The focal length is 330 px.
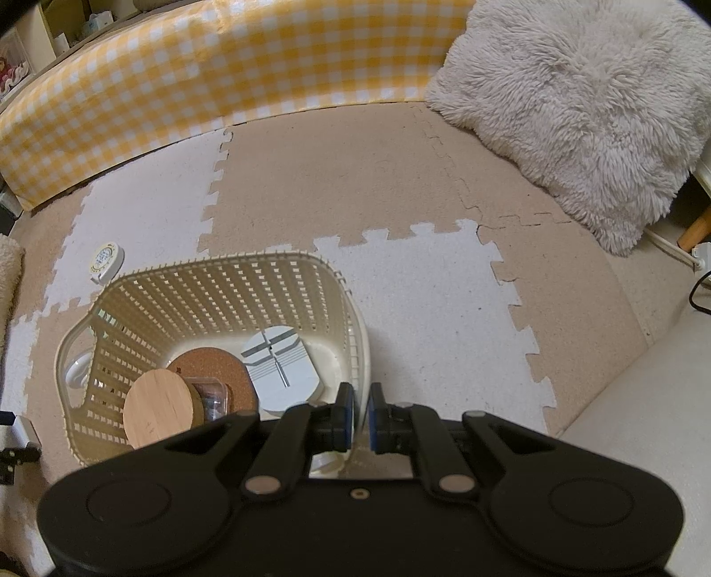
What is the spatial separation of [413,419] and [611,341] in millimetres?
271

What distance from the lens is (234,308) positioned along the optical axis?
8.68 inches

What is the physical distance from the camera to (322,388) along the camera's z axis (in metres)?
0.232

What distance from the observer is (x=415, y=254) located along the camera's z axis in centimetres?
29.9

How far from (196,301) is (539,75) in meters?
0.388

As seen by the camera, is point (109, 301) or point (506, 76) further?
point (506, 76)

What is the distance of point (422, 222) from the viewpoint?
0.318 meters

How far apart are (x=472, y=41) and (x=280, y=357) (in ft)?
1.427

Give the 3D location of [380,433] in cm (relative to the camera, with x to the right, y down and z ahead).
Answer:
(0.5, 3.7, 9.3)

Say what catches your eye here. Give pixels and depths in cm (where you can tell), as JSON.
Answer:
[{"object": "cream basket", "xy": [356, 311]}, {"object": "cork coaster", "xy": [213, 369], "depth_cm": 24.2}, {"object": "wooden disc", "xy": [158, 409], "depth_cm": 19.2}, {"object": "yellow checked bolster", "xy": [200, 80], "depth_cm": 34.3}]

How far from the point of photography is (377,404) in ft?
0.346

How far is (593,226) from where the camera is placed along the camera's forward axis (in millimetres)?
301

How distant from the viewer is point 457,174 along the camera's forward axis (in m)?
0.353

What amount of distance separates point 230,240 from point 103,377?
7.48 inches

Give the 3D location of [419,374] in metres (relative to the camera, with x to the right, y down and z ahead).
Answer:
(0.043, 0.051, 0.246)

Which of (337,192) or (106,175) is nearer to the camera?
(337,192)

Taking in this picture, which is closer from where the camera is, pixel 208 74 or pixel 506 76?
pixel 506 76

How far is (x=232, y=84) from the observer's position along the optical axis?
0.368 m
